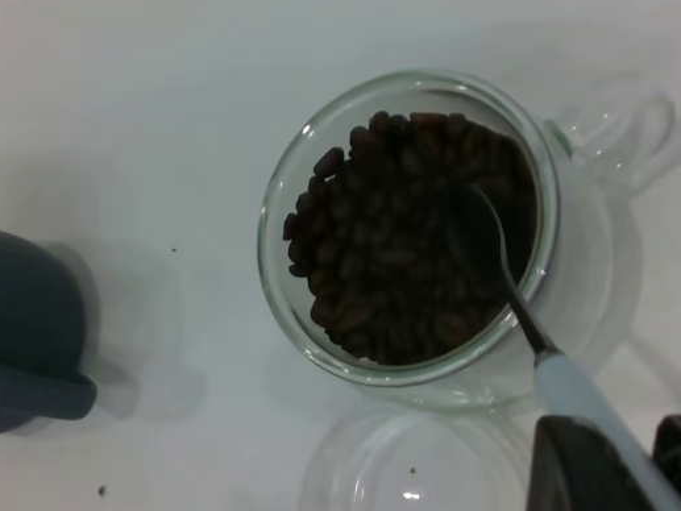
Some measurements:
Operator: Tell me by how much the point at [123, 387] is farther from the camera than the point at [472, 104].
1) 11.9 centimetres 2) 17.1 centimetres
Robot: 1
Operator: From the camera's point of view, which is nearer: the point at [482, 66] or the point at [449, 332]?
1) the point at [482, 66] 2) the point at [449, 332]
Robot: 2
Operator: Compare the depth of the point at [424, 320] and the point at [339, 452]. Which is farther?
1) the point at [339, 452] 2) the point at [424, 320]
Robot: 1
